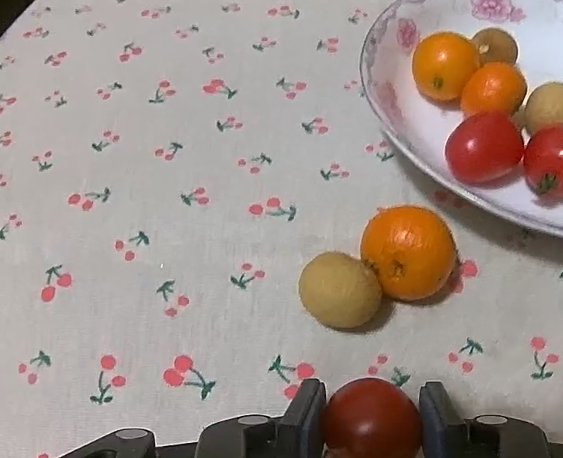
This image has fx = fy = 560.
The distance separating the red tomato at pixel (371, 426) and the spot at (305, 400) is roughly 19 millimeters.
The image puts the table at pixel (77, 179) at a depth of 245 millimeters.
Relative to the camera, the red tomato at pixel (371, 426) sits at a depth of 135 millimeters.
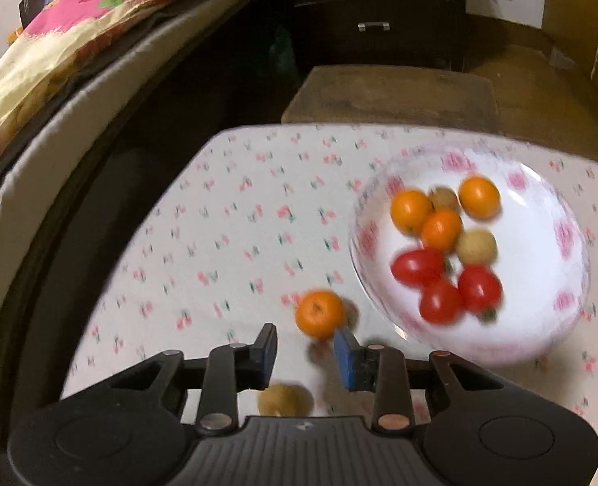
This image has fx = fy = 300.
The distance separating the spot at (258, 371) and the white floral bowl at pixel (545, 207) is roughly 245 millimeters.
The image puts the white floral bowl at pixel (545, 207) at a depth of 185 millimeters.
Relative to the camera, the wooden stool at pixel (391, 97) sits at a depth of 343 millimeters.
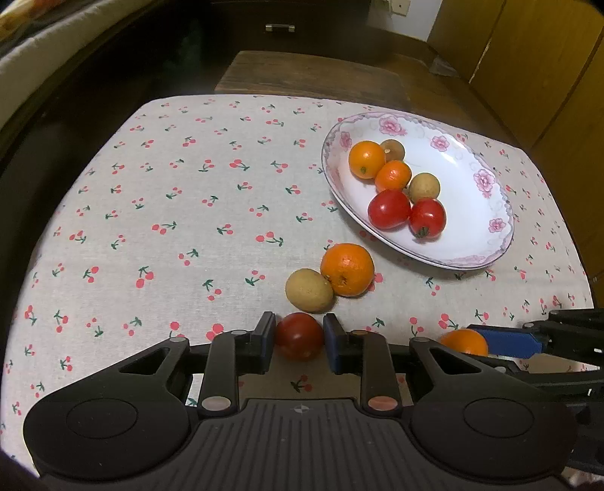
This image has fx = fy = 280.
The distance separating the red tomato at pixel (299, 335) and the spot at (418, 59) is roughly 1538 millimeters.
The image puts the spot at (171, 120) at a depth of 273 millimeters.
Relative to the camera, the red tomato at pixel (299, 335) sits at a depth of 140 millimeters.
